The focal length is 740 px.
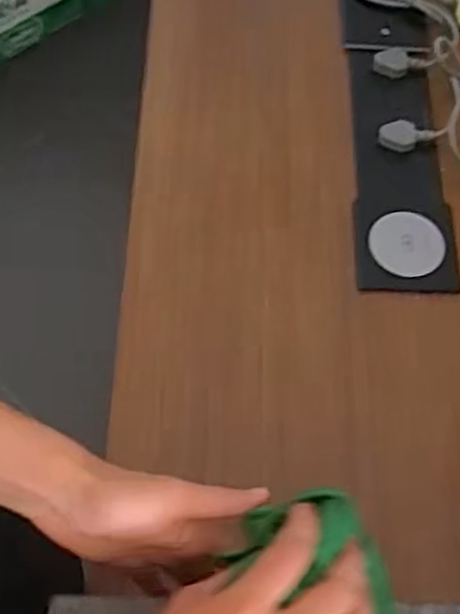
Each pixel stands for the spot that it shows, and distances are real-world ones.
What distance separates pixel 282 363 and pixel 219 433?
0.095 m

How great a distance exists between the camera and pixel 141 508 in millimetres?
410

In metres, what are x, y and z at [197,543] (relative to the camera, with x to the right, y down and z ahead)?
(-0.019, 0.140, 0.441)

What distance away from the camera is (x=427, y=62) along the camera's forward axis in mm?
797

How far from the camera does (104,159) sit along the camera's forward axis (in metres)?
1.635

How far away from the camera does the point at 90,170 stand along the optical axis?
5.364 feet

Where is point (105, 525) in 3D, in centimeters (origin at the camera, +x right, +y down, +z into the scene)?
(-6.8, 12.0, 41.0)

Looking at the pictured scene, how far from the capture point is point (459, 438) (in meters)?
0.673

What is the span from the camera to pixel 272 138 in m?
0.764

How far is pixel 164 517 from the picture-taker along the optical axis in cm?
41.1

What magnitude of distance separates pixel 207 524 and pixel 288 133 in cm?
45.3

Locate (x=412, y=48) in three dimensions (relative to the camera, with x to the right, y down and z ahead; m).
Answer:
(0.207, -0.292, 0.818)

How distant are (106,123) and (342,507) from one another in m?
1.370

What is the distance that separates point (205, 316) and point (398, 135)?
0.275 m

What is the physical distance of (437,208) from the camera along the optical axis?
72.1 centimetres

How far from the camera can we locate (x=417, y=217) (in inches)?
28.08
